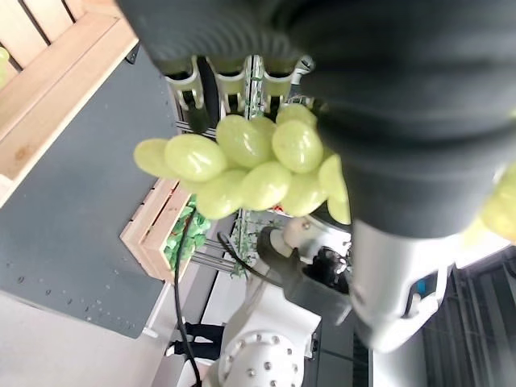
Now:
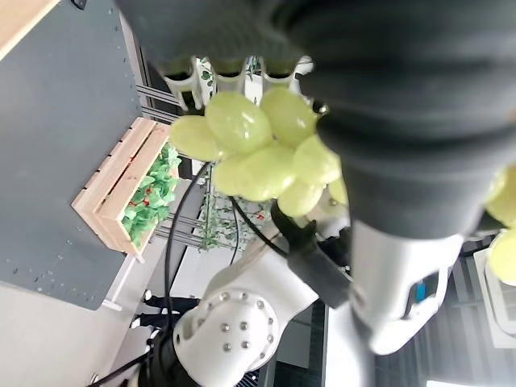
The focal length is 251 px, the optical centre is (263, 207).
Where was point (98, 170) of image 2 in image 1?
[143, 203]
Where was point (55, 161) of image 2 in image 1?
[107, 197]
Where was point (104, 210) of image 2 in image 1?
[148, 241]
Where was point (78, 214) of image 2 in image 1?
[125, 245]
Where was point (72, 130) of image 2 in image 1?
[122, 168]
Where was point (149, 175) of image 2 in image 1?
[188, 205]
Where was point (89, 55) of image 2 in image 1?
[137, 101]
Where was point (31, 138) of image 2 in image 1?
[88, 178]
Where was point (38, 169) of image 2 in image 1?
[93, 205]
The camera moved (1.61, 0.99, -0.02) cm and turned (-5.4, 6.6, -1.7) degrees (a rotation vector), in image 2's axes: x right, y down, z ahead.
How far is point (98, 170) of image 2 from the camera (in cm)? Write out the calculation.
In image 1: (143, 203)
Lens distortion: small
Without the rotation = (143, 203) rotated by (5.4, -6.6, 1.7) degrees = (105, 174)
Parallax in x = 105 - 98 = 7 px, too small to triangulate
Estimated depth ~ 70.5 cm
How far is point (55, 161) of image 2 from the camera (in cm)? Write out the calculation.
In image 1: (107, 197)
Lens distortion: small
Without the rotation = (107, 197) rotated by (5.4, -6.6, 1.7) degrees = (63, 166)
Parallax in x = 63 - 55 = 8 px, too small to triangulate
Estimated depth ~ 52.7 cm
